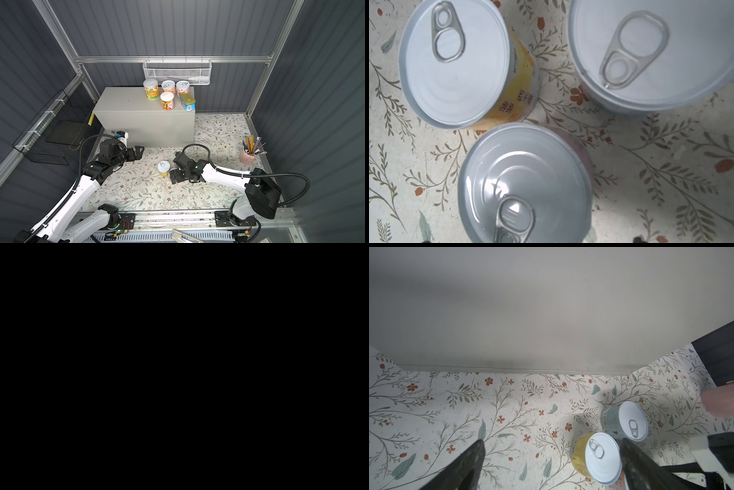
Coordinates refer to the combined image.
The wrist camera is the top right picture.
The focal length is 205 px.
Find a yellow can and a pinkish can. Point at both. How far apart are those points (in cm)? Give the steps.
Yellow can: at (456, 57), depth ≈ 11.6 cm
Pinkish can: at (525, 199), depth ≈ 10.7 cm
Difference in the image plane ≈ 8.3 cm
Depth difference = 11.6 - 10.7 = 0.9 cm
Straight-line distance = √(difference in the image plane² + depth difference²) = √(8.3² + 0.9²) = 8.3 cm
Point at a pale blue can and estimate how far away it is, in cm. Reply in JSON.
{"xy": [664, 32], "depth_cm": 8.7}
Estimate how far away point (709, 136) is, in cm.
13.2
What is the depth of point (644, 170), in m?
0.144
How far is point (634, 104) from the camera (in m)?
0.091
